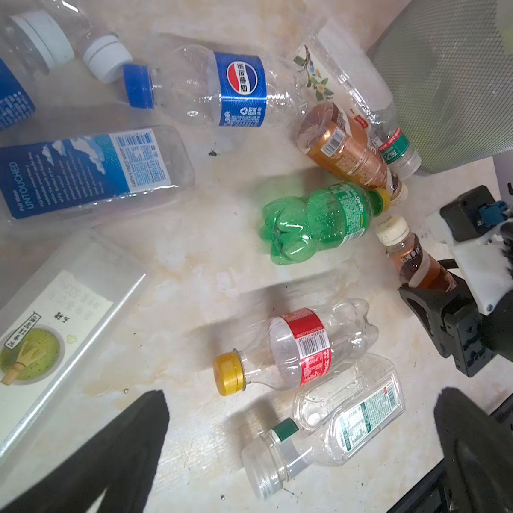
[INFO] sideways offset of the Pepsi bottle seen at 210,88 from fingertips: 0.07 metres left
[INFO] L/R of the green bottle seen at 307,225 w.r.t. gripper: right
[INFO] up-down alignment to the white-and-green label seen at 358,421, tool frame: 0.17 metres down
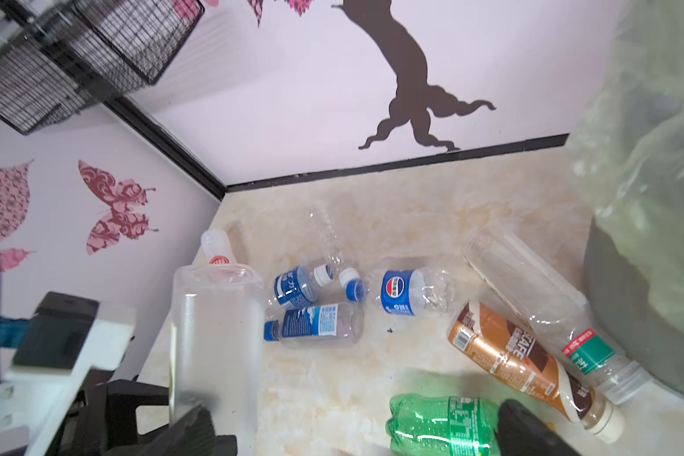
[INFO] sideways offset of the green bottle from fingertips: 0.09 metres right
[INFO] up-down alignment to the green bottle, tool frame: 0.20 metres down
